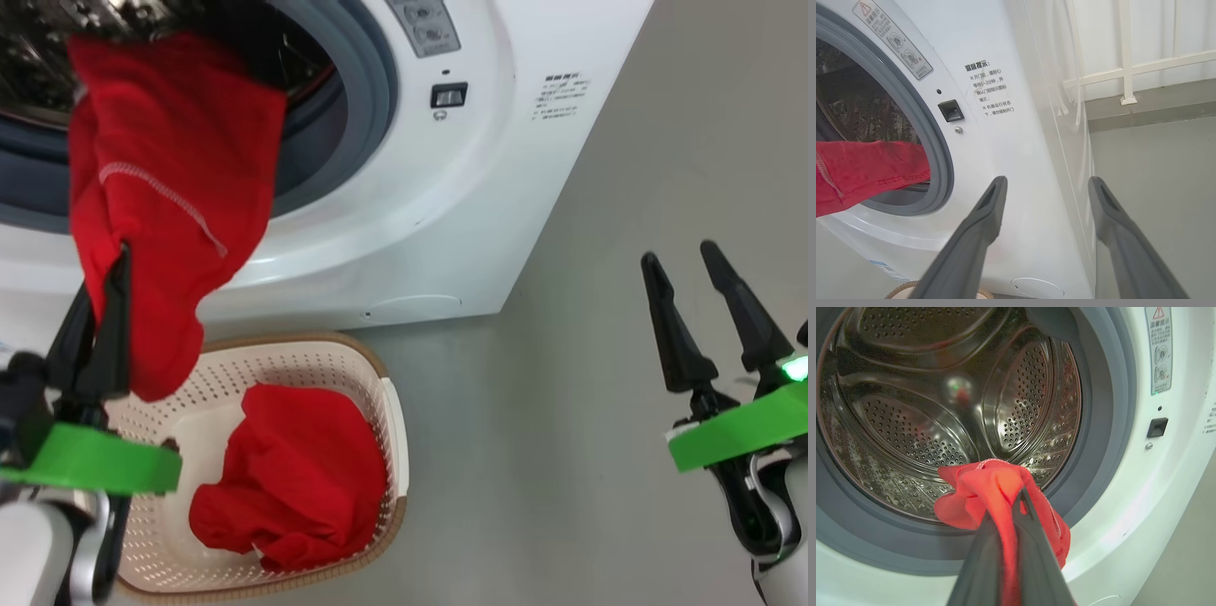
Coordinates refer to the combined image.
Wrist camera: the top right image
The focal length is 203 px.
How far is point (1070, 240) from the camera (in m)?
0.26
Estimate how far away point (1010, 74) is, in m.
0.15
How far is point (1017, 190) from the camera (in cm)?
22.3
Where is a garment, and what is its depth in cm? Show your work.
Position in the image: (849, 174)
Opposite edges: (835, 141), (854, 205)
Span in the image = sqrt((854 - 835)**2 + (205 - 141)**2) = 67 px
Real span ~ 8.0 cm
Distance = focal length * real span / span in the image = 203 * 8.0 / 67 = 24.2 cm
